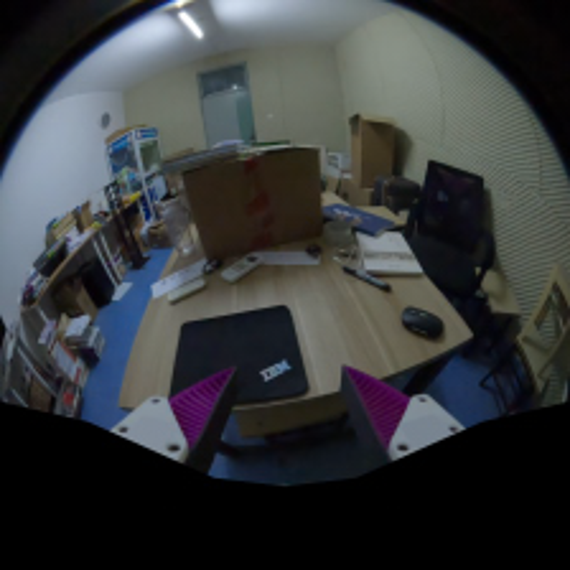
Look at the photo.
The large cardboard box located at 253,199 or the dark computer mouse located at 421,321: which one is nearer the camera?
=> The dark computer mouse is nearer.
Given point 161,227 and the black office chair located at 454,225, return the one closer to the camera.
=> That's the black office chair located at 454,225.
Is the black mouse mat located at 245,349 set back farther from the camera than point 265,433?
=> no
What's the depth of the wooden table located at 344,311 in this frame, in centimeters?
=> The camera is 47.4 cm from the wooden table located at 344,311.
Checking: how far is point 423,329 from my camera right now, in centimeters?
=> Approximately 38.1 cm.
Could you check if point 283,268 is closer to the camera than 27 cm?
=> no
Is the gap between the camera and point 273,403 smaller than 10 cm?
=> no
